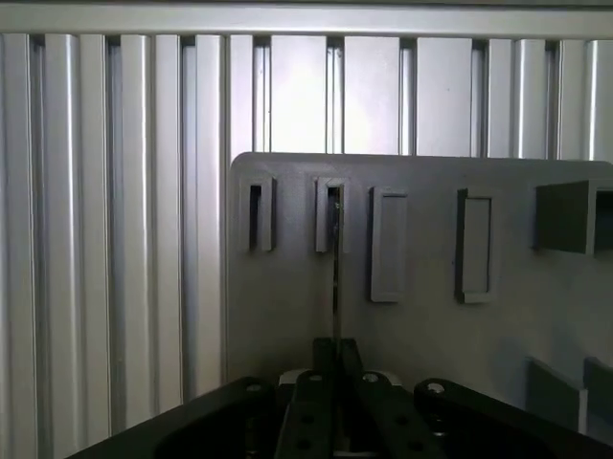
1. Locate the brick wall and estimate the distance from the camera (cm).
Can't see any brick wall
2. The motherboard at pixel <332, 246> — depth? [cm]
Motherboard not found
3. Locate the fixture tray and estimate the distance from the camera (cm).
<288, 316>, 19.8 cm
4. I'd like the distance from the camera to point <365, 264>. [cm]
19.7 cm
